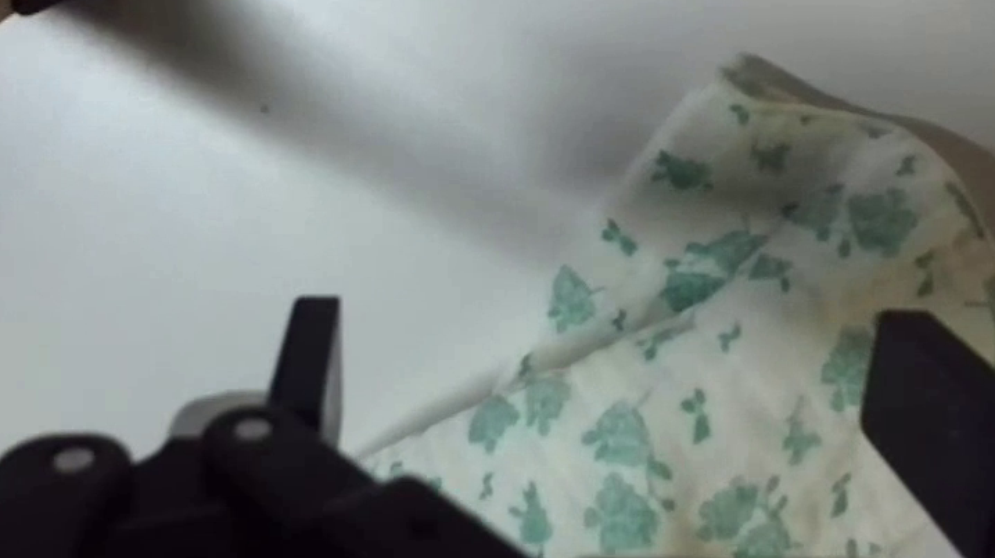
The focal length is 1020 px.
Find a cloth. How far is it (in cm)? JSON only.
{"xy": [665, 442], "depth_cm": 19.5}
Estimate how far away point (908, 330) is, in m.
0.15
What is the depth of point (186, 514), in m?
0.11
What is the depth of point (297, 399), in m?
0.13
